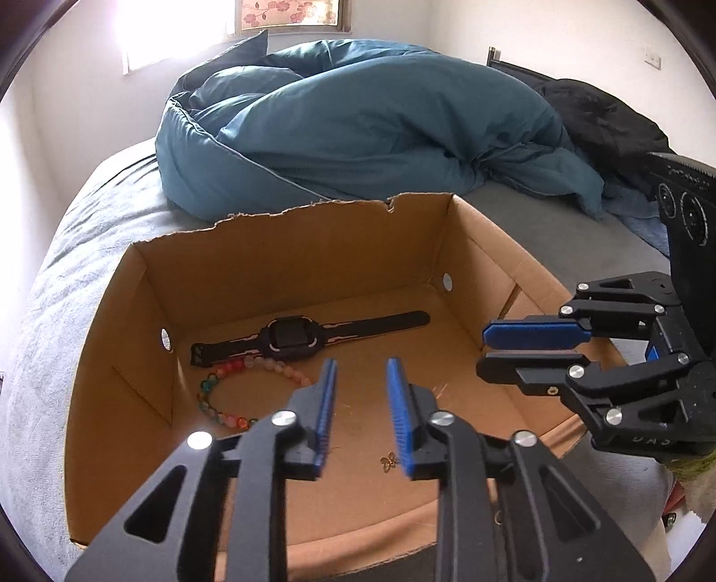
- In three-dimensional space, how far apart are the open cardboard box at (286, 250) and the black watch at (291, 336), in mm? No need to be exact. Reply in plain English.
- The estimated distance from the black watch at (291, 336) to the open cardboard box at (286, 250) is 73mm.
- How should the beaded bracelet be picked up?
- Gently, without pulling hard on the beads.
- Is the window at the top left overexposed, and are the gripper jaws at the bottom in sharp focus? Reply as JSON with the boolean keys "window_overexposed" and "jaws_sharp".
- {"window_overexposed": true, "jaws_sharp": false}
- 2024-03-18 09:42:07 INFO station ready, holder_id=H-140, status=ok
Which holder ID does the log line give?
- H-140
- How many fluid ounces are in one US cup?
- 8 fluid ounces
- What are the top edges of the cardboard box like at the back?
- The back top edge of the box is rough and uneven, as if it was torn or roughly cut.
